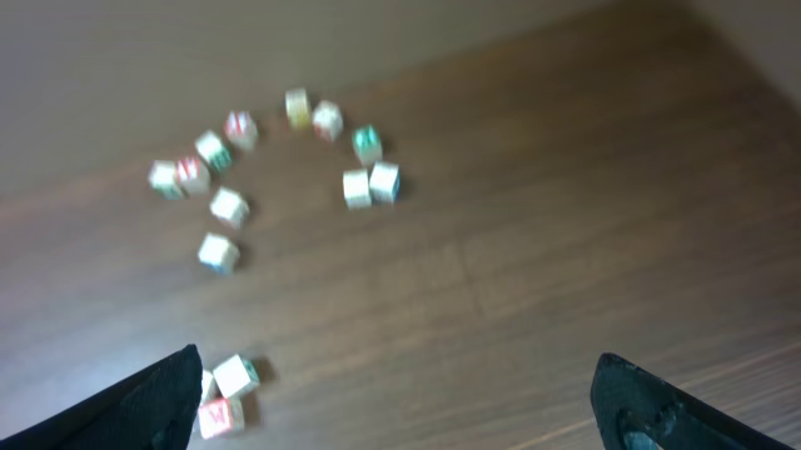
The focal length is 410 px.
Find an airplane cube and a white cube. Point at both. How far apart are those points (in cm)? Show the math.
Airplane cube: pixel (229, 205), depth ~ 49.8 cm
White cube: pixel (234, 373), depth ~ 40.8 cm
Difference across the image ~ 17.8 cm
Depth difference = 49.8 - 40.8 = 9.0 cm
Total distance = sqrt(difference across the image**2 + depth difference**2) = sqrt(17.8**2 + 9.0**2) = 19.9 cm
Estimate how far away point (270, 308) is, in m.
0.465
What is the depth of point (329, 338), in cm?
44.4
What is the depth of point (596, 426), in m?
0.381
